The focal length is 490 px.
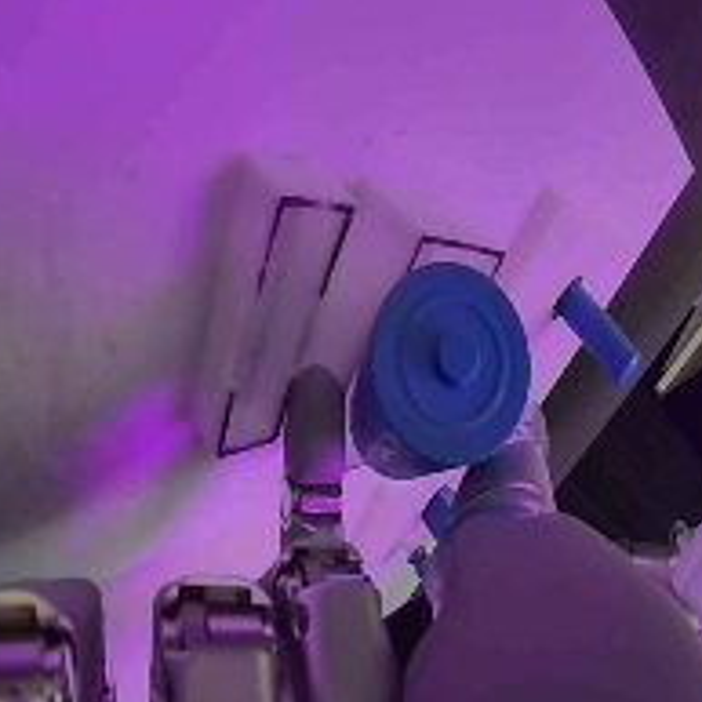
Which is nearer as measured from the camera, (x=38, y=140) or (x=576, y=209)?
(x=38, y=140)

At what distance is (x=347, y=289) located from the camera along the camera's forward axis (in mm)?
109

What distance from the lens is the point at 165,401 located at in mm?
109

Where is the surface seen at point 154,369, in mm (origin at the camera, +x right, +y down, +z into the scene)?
(-42, 2, 102)

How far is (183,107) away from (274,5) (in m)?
0.020

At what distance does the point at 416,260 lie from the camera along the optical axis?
0.357 feet

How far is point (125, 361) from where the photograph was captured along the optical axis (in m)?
0.097

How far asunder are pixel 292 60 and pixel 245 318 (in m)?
0.040

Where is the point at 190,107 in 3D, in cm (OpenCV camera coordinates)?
(-2.7, -3.4, 8.1)

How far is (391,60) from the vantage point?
0.100 m

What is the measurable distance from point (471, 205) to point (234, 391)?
3.23 inches

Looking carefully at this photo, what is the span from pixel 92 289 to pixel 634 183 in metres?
0.224

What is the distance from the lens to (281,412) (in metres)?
0.122

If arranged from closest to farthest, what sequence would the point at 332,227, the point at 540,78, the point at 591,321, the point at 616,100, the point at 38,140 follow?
the point at 38,140 → the point at 332,227 → the point at 540,78 → the point at 616,100 → the point at 591,321

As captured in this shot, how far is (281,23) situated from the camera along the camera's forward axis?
0.271 feet

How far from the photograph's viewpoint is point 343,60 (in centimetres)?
9.4

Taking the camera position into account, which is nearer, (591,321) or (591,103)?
(591,103)
